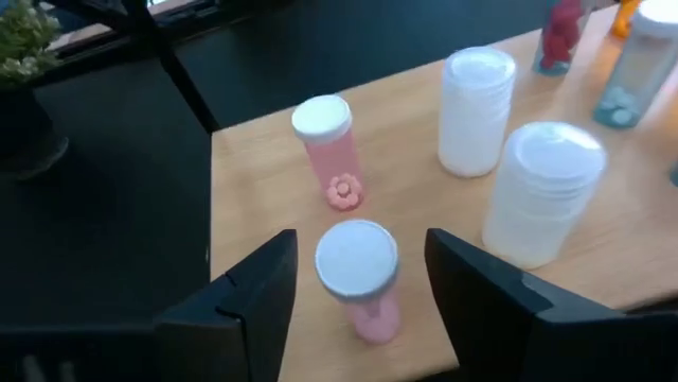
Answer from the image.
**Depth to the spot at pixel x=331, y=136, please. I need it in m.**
Roughly 0.144 m from the viewpoint.

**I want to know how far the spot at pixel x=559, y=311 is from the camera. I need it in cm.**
5.8 cm, roughly.

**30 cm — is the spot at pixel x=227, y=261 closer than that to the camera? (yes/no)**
yes

